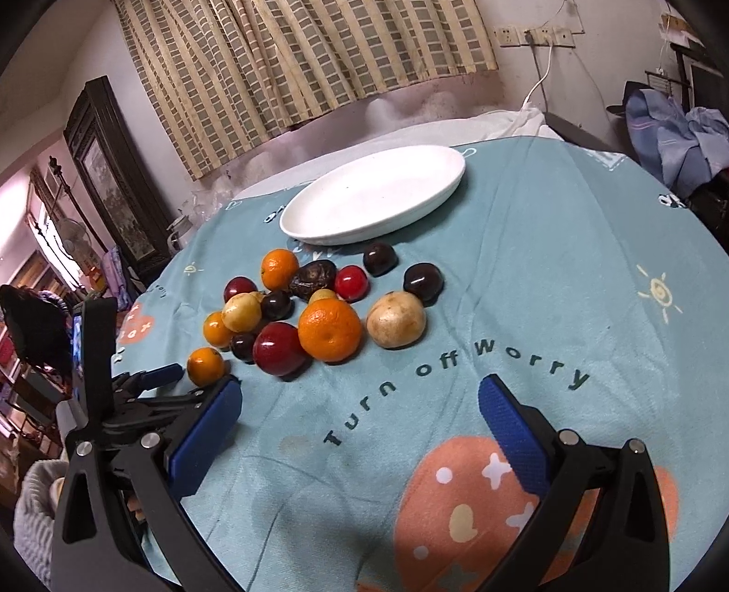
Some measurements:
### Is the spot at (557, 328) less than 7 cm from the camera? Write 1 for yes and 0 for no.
0

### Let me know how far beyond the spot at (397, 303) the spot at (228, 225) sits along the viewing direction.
37.4 cm

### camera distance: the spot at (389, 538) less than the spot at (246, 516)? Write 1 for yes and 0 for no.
1

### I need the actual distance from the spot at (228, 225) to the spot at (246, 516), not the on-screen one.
57.0 cm

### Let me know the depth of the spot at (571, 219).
18.8 cm

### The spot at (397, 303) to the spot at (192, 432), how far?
14.6 cm

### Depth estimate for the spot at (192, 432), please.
6.5 cm

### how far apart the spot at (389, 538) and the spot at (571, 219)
25.9 cm

